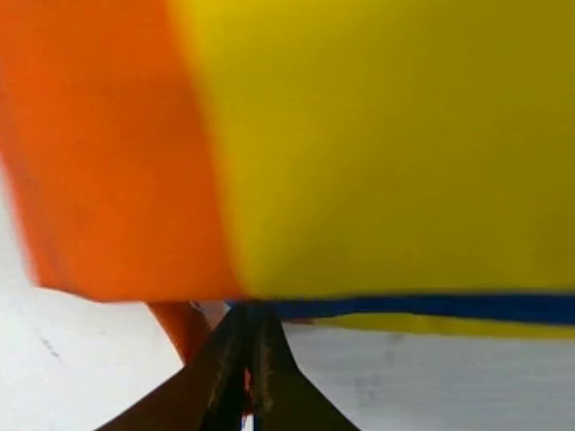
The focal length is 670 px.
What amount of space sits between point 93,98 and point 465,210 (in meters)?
0.07

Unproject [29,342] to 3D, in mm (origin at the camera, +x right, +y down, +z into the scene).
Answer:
(-69, 34, 174)

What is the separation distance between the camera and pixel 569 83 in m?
0.11

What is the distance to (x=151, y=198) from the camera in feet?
0.44

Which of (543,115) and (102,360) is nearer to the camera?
(543,115)

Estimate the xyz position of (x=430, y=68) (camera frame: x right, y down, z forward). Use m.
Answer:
(0.024, -0.024, 0.111)

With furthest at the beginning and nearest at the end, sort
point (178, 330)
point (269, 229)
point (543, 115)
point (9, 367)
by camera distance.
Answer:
point (9, 367)
point (178, 330)
point (269, 229)
point (543, 115)

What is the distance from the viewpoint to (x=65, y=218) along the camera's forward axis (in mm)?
140

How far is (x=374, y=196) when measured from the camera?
12.3cm

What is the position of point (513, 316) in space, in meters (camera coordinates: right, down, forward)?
(0.045, 0.020, 0.132)

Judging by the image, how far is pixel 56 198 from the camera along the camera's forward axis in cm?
13.9

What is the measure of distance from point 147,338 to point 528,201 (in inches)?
3.76

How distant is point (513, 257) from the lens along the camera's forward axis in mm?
123

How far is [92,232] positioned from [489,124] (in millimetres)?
82

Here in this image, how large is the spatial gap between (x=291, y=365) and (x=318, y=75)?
0.05 meters

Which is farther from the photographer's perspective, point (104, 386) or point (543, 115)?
point (104, 386)

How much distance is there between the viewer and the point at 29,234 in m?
0.15

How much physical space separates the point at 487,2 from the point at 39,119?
8.5 centimetres

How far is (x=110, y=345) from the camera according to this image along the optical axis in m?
0.17

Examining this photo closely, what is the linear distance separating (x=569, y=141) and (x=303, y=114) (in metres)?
0.04

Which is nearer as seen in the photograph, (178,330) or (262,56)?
(262,56)

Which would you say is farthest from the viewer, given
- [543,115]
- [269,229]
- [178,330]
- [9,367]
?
[9,367]

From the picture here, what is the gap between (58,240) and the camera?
0.473 feet
